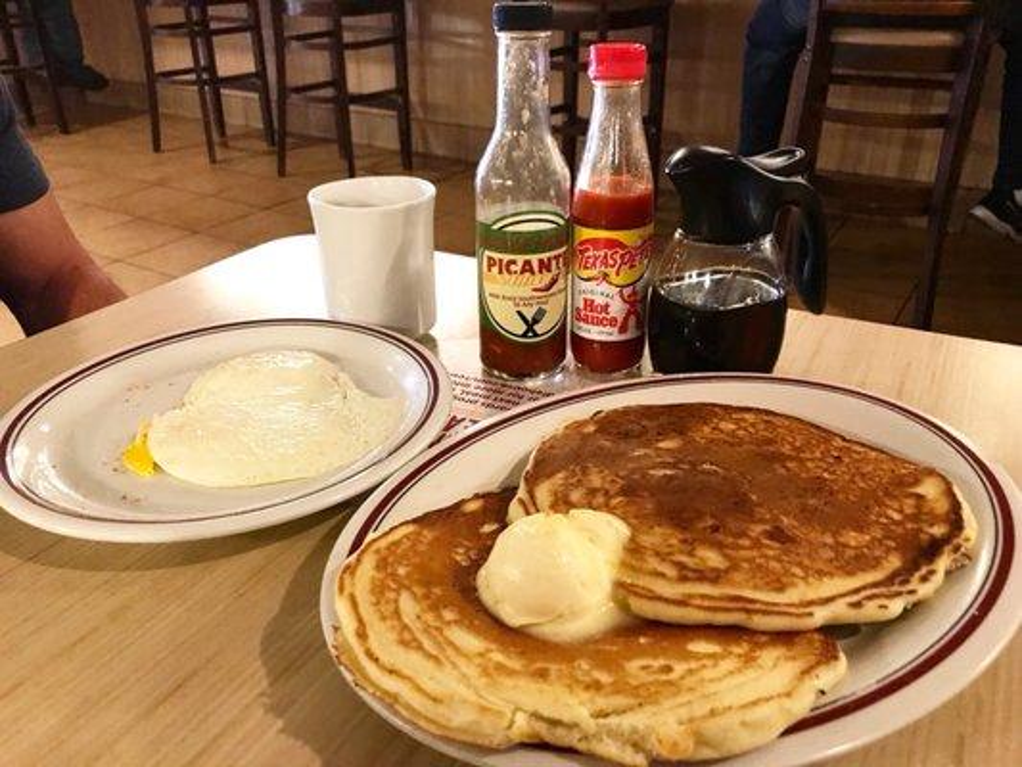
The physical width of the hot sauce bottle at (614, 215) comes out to 3.8 cm.
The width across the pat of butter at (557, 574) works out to 4.7 cm.
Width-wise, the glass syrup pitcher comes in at 10.6 cm.
